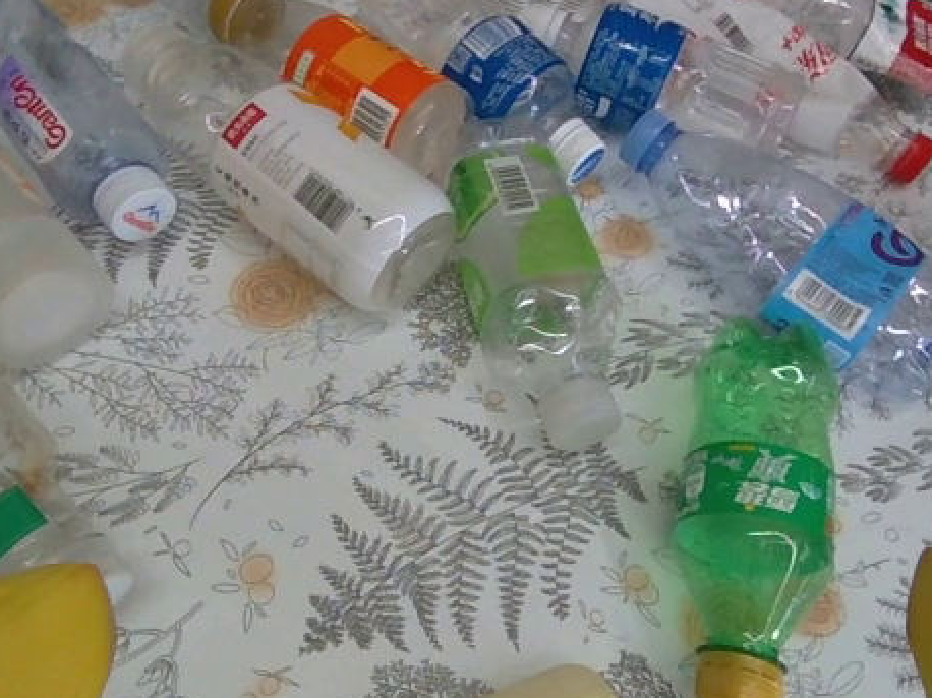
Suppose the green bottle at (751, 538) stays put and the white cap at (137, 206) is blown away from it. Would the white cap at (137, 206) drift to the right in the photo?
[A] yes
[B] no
B
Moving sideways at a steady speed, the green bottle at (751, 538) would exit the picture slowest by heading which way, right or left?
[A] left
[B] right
A
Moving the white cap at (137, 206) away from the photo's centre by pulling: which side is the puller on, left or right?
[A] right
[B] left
B
